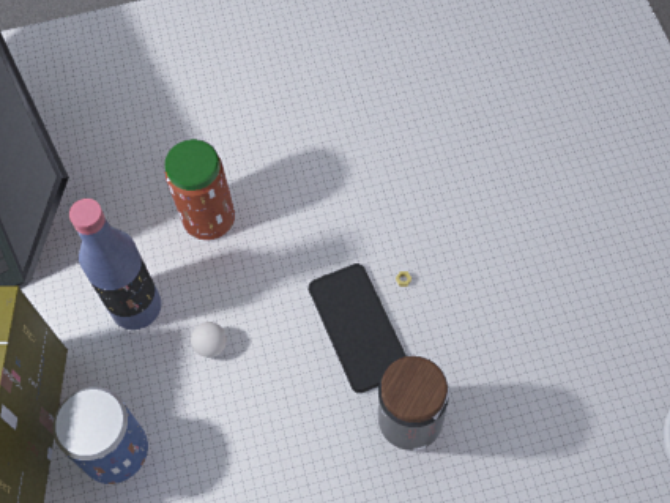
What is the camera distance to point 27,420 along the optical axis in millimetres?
1017

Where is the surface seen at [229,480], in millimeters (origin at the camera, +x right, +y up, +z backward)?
(-112, -243, -1077)

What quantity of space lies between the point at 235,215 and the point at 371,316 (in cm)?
21.1

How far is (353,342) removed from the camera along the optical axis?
3.708 feet

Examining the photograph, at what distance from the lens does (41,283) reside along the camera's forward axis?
1184mm

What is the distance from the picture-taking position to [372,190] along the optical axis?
1224 millimetres

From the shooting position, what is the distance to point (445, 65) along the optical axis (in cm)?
130.0

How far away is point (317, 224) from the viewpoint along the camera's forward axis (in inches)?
47.46

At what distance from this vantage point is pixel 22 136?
110.5cm

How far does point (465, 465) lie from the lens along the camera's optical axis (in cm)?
107.5

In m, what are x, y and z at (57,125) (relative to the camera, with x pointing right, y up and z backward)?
(-0.353, 0.160, -1.279)

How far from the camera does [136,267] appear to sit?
41.25 inches

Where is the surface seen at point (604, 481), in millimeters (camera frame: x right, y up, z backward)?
(284, -242, -1063)
